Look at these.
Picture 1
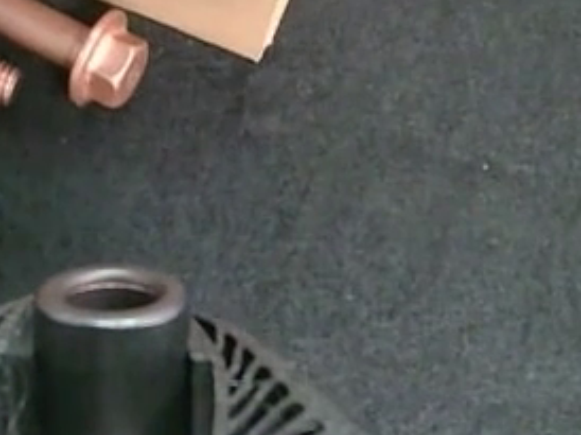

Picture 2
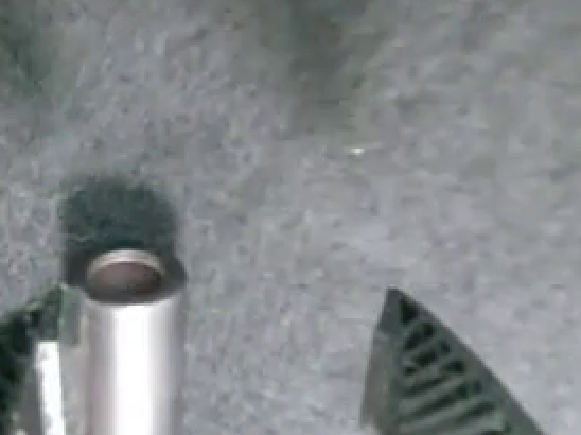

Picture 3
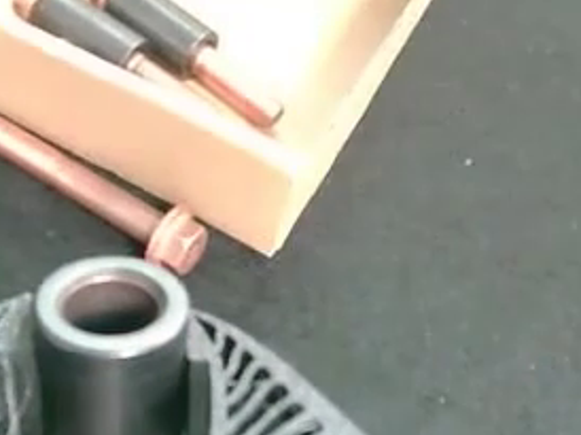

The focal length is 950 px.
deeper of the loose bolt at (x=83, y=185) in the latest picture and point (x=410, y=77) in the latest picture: point (x=410, y=77) in the latest picture
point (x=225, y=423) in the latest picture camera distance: 11 cm
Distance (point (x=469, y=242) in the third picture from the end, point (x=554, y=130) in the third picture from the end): 3 cm
